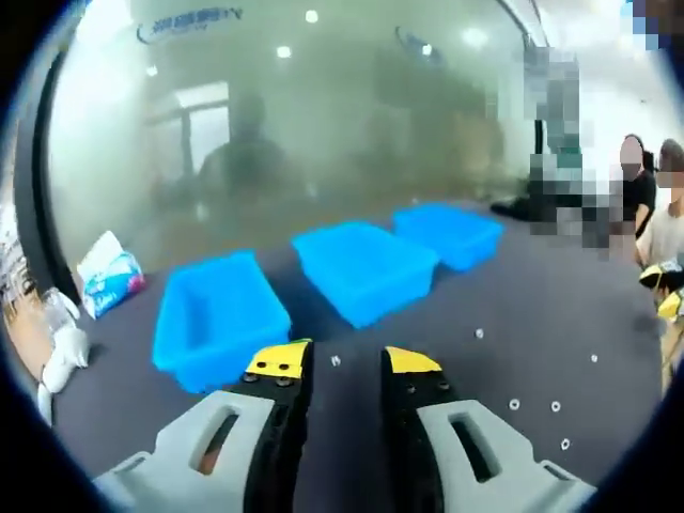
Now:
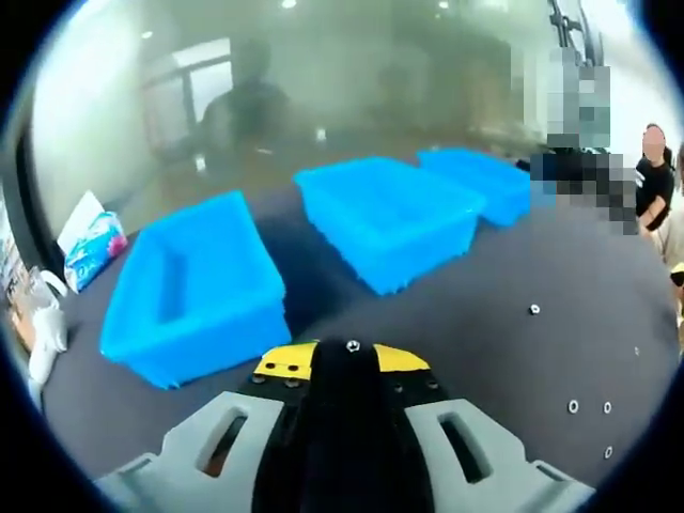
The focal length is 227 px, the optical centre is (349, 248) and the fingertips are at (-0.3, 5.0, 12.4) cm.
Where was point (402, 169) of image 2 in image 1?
[376, 234]
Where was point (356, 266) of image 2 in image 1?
[339, 309]
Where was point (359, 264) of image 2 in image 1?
[341, 308]
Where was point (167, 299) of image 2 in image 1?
[195, 330]
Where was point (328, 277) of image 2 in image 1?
[320, 316]
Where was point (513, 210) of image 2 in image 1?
[473, 256]
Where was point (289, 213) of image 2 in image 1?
[289, 269]
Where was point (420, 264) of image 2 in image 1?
[387, 305]
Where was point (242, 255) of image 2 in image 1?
[253, 301]
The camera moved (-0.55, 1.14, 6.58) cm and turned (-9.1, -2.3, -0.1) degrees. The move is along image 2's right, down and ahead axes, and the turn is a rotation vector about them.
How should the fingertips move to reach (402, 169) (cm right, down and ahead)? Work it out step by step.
Same point in image 1: (376, 234)
Lens distortion: too large to triangulate
Depth by eye ≈ 24.3 cm
Right of the camera ≈ 6.1 cm
Down from the camera ≈ -8.9 cm
Offset = (right, down, depth) - fingertips = (6.1, -8.9, 24.3) - (-0.3, 5.0, 12.4) = (6.4, -13.9, 11.9) cm
If I closed now, would that point be between the fingertips? no
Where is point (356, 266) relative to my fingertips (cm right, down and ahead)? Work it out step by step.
Same point in image 1: (339, 309)
Lens distortion: small
Corrected for the turn = (339, 309) rotated by (9.1, 2.3, 0.1) degrees = (348, 272)
Disparity in x = 348 - 356 = -8 px, too small to triangulate
Depth by eye ≈ 17.5 cm
Right of the camera = (x - centre x) × depth / focal length = (356 - 349) × 17.5 / 227 = 0.5 cm
Down from the camera = (y - centre y) × depth / focal length = (266 - 248) × 17.5 / 227 = 1.4 cm
Offset = (right, down, depth) - fingertips = (0.5, 1.4, 17.5) - (-0.3, 5.0, 12.4) = (0.8, -3.6, 5.1) cm
If I closed now, would that point be between the fingertips? no
